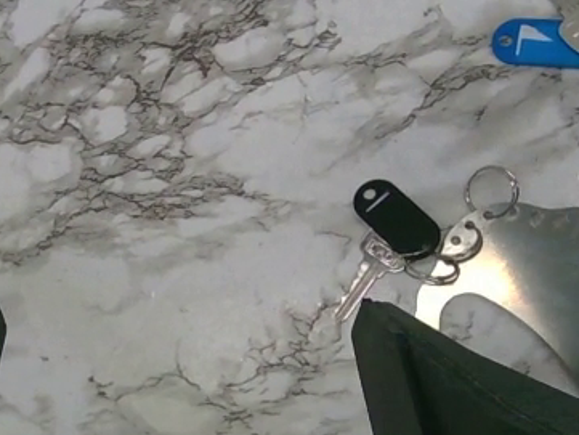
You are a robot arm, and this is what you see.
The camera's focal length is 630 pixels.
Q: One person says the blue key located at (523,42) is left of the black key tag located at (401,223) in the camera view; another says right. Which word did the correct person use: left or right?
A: Right.
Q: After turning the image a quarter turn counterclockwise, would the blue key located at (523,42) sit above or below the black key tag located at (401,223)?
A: Above.
